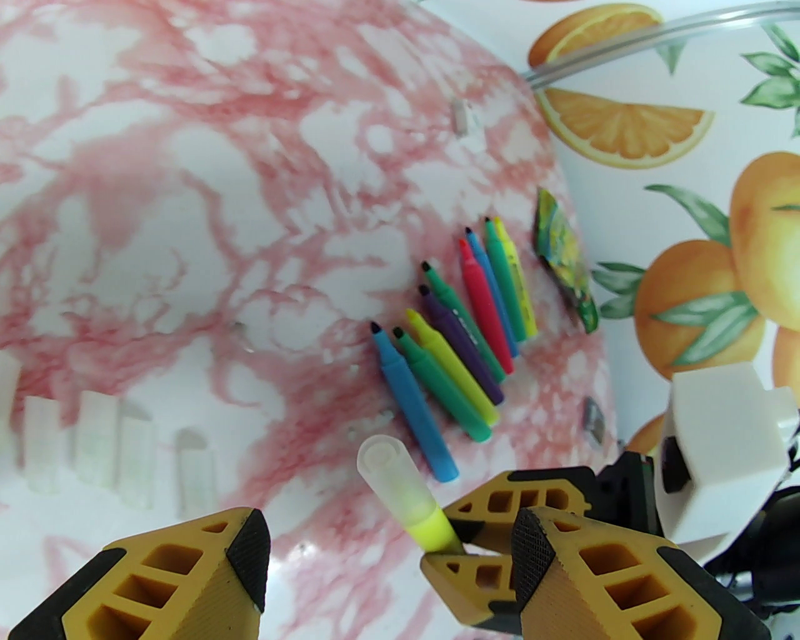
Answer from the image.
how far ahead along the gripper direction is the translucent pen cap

0.027 meters

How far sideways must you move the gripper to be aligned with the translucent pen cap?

0.006 meters right

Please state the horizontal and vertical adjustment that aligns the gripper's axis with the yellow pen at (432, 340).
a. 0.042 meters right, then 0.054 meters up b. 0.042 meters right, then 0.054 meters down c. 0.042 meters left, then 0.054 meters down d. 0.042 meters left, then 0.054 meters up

b

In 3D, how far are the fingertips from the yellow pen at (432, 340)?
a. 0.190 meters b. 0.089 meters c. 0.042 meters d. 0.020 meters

a

